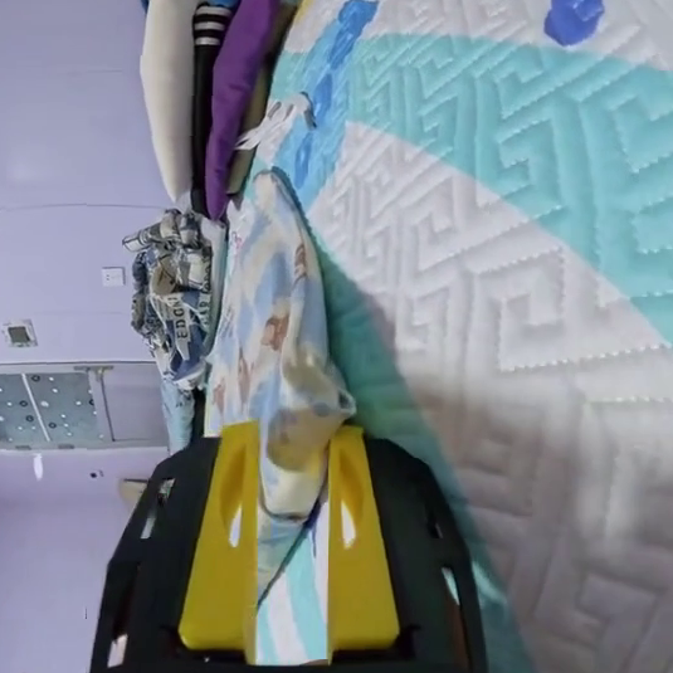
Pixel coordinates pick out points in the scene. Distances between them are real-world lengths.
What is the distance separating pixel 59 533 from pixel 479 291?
314.7cm

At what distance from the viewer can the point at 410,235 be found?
0.489 feet

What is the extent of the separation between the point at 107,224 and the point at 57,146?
1.254 feet

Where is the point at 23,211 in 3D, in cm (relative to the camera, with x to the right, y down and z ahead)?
(-116.9, -57.7, 103.4)

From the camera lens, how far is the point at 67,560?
177.0 cm

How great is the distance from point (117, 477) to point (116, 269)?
1676 mm

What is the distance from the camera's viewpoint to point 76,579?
169.9cm

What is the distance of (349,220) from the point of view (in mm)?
203

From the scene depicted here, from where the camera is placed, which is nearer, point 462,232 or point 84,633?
point 462,232

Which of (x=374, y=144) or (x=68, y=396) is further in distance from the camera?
(x=68, y=396)

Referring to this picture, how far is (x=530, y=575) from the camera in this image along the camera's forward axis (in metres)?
0.072

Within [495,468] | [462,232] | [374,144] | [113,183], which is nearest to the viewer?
[495,468]

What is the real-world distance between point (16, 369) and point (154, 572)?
2056 millimetres

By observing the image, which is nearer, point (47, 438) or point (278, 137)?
point (278, 137)

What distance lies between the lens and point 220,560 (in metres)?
0.061

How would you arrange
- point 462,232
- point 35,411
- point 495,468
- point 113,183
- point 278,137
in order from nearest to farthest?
point 495,468, point 462,232, point 278,137, point 113,183, point 35,411

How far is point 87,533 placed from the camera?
1.992 m

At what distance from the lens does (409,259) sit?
148 millimetres

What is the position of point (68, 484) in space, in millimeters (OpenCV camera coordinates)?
(-1998, 999, 1989)

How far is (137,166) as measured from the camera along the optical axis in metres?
1.179

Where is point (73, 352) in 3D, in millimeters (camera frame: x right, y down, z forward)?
(-1299, 12, 1480)

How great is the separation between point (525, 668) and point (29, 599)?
10.198 ft

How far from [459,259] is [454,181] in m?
0.032
